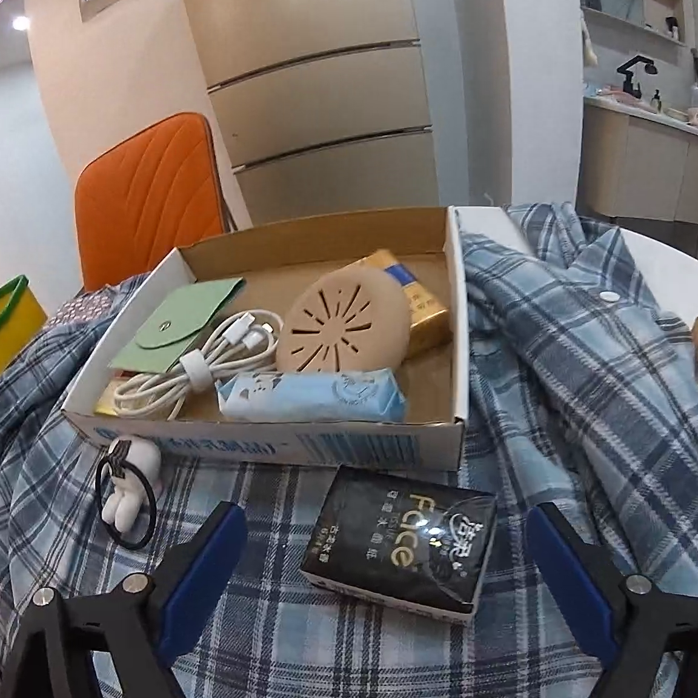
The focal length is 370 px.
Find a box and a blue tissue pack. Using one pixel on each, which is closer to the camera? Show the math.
Box: at (277, 259), depth ≈ 28.0 cm
Blue tissue pack: at (251, 395), depth ≈ 14.3 cm
Compare the depths: 14.3 < 28.0
Closer: blue tissue pack
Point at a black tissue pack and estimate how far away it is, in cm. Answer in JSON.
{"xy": [402, 543], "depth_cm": 12.2}
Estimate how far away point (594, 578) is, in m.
0.069
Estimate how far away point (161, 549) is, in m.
0.150
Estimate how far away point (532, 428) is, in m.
0.163
